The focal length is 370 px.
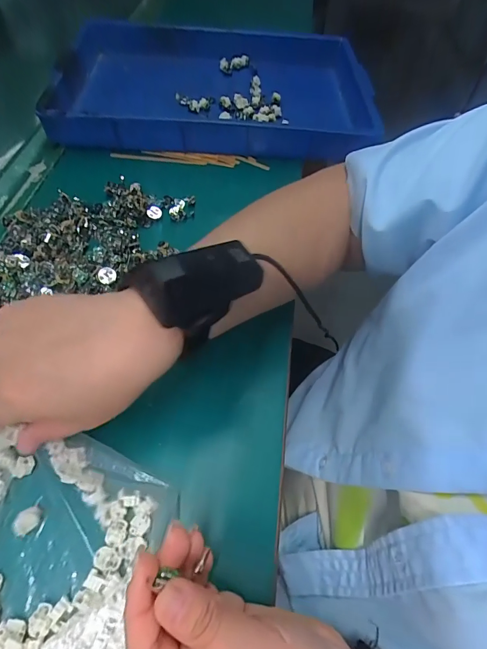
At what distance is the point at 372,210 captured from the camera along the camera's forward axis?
0.27 metres

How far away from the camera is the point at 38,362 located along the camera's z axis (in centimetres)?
20.6

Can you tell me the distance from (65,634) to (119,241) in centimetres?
30.8

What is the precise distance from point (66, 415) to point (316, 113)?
20.94 inches

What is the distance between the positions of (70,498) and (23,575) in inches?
1.90

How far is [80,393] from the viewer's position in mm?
216

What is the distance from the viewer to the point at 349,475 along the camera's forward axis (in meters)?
0.27

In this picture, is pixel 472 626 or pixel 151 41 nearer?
pixel 472 626

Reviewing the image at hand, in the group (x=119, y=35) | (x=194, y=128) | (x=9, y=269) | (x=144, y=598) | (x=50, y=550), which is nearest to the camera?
(x=144, y=598)

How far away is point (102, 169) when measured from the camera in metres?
0.46

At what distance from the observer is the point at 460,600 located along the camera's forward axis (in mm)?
176

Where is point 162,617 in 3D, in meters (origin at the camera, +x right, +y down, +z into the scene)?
(-0.036, 0.128, 0.164)

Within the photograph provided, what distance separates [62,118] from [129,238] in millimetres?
184

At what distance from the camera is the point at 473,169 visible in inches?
9.09

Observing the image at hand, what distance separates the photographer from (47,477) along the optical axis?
26.3 cm

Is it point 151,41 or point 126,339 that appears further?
point 151,41

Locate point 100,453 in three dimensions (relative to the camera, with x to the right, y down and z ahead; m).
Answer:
(-0.101, 0.091, 0.264)

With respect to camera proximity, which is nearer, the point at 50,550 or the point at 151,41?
the point at 50,550

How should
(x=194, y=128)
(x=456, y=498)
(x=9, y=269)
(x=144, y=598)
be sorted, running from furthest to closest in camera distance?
(x=194, y=128), (x=9, y=269), (x=456, y=498), (x=144, y=598)

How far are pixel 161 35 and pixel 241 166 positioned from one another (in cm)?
29.8

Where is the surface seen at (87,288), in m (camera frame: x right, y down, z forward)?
(-0.144, -0.033, 0.343)

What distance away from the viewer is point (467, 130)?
24.6 cm

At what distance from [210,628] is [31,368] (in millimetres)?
156
